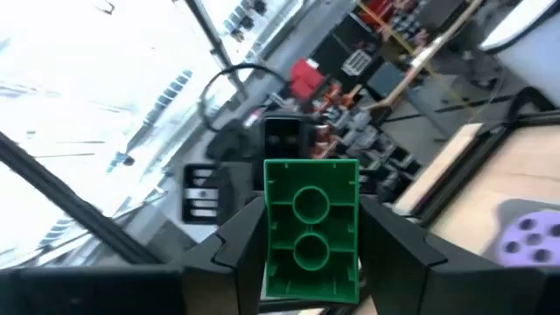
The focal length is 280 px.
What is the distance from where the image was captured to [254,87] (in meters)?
4.775

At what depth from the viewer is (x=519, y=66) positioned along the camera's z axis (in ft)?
5.413

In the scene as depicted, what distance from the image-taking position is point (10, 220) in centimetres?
294.8

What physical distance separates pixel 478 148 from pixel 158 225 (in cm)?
487.0

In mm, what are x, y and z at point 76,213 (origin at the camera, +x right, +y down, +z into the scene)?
(-410, 110, 562)

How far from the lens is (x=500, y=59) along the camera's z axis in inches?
67.28

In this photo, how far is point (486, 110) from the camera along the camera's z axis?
2.291 m

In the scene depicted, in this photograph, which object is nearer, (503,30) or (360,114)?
(503,30)

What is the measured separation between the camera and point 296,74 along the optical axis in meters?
2.227

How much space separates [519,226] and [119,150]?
14.494 ft

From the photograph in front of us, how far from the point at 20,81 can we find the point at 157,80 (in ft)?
5.421

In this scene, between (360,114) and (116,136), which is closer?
(360,114)

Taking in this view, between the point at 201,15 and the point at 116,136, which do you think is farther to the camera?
the point at 116,136

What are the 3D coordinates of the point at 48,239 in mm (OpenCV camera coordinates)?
(-2859, 985, 3441)

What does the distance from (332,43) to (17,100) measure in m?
3.911

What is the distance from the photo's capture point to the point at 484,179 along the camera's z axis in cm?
56.2

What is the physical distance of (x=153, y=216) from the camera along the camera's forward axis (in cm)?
472.1

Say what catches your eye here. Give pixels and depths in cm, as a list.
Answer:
- green brick [311, 228]: 10.1 cm
- purple die [529, 232]: 31.6 cm
